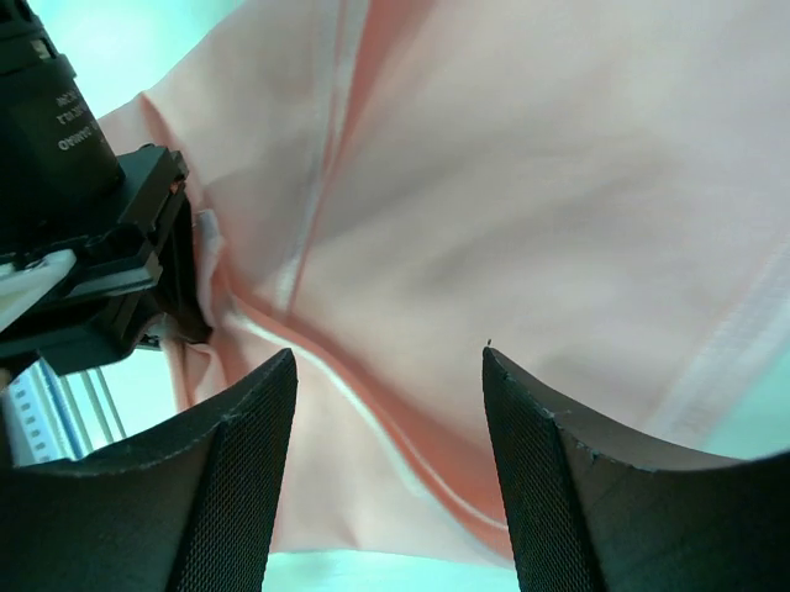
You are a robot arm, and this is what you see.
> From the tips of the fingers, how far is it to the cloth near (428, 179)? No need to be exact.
7 cm
